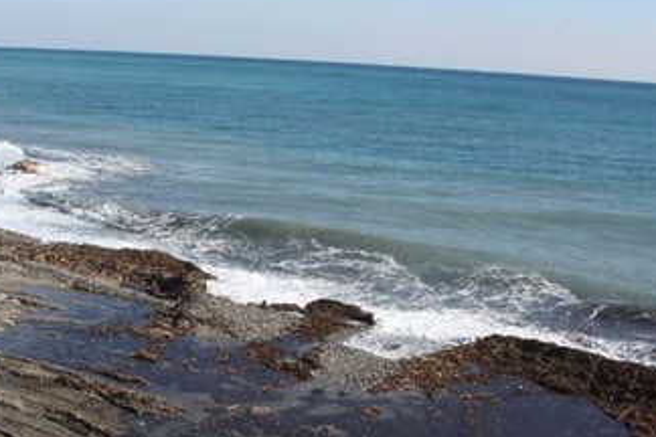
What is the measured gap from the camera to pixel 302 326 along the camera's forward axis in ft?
69.4

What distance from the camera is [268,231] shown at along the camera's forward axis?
3198 cm

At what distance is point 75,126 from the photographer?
65473mm

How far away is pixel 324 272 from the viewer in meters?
27.2

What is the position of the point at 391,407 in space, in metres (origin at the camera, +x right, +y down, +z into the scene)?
(1.11, 3.33, 17.39)

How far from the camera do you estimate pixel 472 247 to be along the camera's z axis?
31.7 meters

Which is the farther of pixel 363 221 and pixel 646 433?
pixel 363 221

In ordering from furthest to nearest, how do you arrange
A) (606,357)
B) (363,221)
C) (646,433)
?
(363,221)
(606,357)
(646,433)

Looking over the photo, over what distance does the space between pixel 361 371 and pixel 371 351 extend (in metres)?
1.45

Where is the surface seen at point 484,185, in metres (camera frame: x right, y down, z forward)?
(7.06, -1.46, 46.68)

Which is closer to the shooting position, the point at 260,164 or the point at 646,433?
the point at 646,433

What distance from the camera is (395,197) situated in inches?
1601

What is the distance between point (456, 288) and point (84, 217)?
13.1 metres

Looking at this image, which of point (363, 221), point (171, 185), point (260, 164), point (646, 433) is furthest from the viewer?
point (260, 164)

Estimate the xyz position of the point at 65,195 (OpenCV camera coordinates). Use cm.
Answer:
(-987, -91, 3645)

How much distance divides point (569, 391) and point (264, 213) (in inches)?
690

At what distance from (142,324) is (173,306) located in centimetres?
146

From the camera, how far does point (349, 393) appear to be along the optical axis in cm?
1784

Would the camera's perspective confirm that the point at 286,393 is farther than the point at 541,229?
No

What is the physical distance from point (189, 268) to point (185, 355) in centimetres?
642

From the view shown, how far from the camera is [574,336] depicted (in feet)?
75.7

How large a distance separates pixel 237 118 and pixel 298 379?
62.9m

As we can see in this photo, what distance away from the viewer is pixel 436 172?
50.0m
